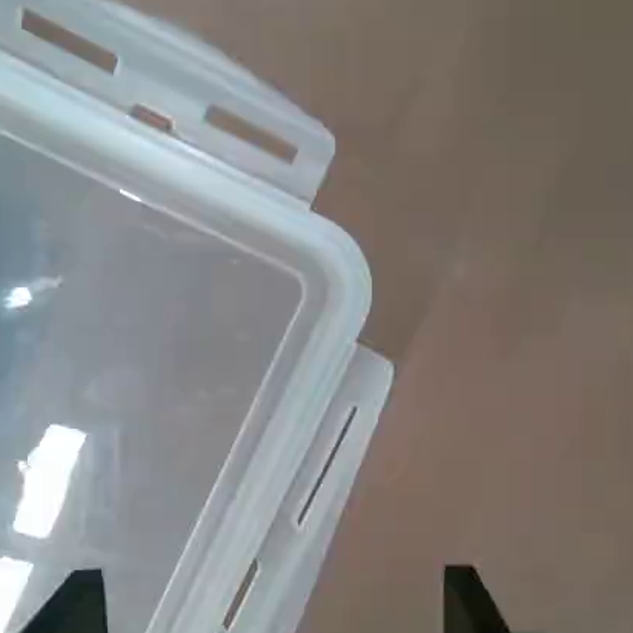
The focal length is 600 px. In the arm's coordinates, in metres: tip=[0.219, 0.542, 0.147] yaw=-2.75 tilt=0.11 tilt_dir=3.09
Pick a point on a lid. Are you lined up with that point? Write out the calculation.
Lid: at (82, 375)
Spot straight below the gripper: (271, 473)
Offset right in the image ~ -0.085 m
Offset up in the image ~ 0.030 m
Image right, in the arm's axes = (cos(yaw), sin(yaw)) = (cos(-2.75), sin(-2.75)) = (-0.924, -0.382)
Image up, in the arm's axes = (-sin(yaw), cos(yaw)) = (0.382, -0.924)
Move = offset right * image right + offset up * image up = -0.085 * (-0.924, -0.382) + 0.030 * (0.382, -0.924) = (0.090, 0.005) m
Target = tip + move = (0.219, 0.542) + (0.090, 0.005) = (0.309, 0.547) m
Length of the move = sqrt(0.090**2 + 0.005**2) = 0.090 m
Lined up (within 0.02 m)? 0.090 >= 0.02, so no
